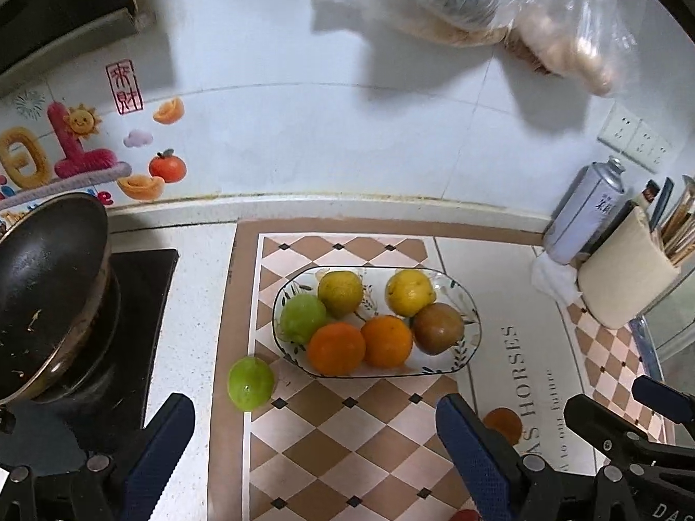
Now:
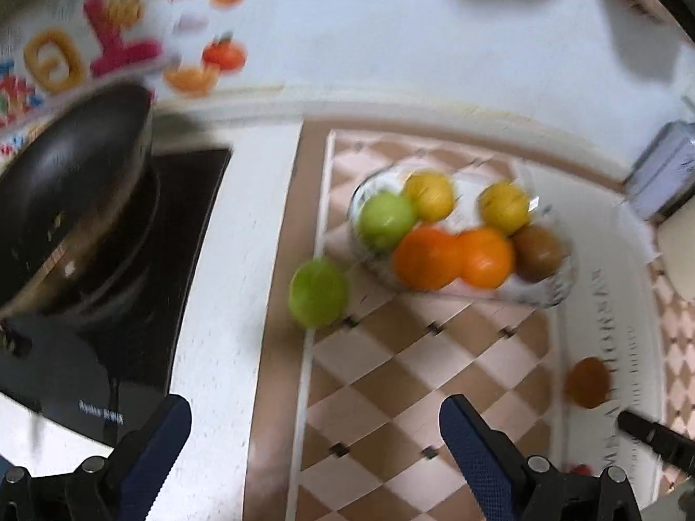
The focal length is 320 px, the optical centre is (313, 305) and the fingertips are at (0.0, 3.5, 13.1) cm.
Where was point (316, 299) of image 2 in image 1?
[248, 390]
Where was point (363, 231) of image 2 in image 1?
[283, 331]
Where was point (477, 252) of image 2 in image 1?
[379, 339]
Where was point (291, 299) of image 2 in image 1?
[229, 389]
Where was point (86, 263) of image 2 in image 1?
[68, 363]
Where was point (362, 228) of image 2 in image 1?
[282, 328]
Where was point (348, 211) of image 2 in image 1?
[273, 310]
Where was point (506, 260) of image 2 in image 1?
[406, 341]
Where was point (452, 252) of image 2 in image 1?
[355, 343]
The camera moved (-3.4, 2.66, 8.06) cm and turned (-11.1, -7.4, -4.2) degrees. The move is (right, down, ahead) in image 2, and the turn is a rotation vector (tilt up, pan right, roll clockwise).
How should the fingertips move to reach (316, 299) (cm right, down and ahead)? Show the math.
Match in image 1: (248, 390)
Lens distortion: too large to triangulate
Depth by eye: about 27.3 cm
Right of the camera = (x - centre x) * depth / focal length = (316 - 313) * 27.3 / 320 = 0.3 cm
Down from the camera = (y - centre y) * depth / focal length = (299 - 305) * 27.3 / 320 = -0.5 cm
From the fingertips = (right, down, depth) - fingertips = (0.3, -0.5, 27.3) - (0.0, 3.5, 13.1) = (0.3, -4.0, 14.2) cm
Is that point where the fingertips would close? no
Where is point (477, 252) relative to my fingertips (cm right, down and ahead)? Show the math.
Match in image 1: (379, 339)
Lens distortion: too large to triangulate
Depth by eye: about 26.5 cm
Right of the camera: about 15.1 cm
Down from the camera: about -4.9 cm
From the fingertips = (right, down, depth) - fingertips = (15.1, -4.9, 26.5) - (0.0, 3.5, 13.1) = (15.1, -8.4, 13.4) cm
Is that point where the fingertips would close? no
